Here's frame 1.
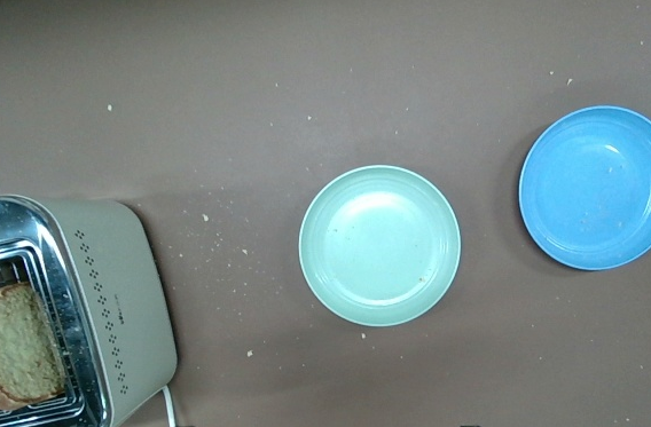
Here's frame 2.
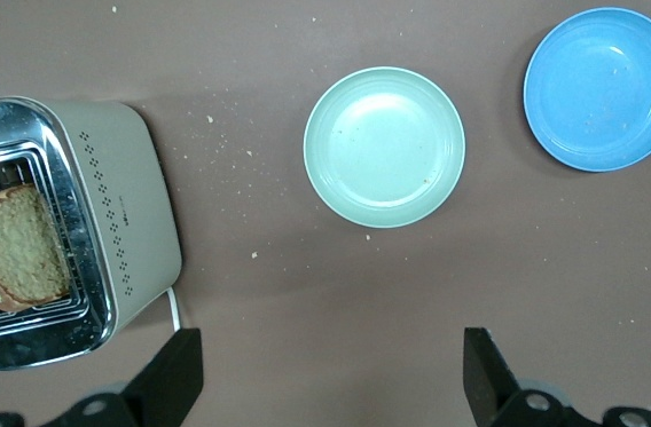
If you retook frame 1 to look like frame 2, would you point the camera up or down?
Down
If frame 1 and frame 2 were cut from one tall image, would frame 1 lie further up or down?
Up
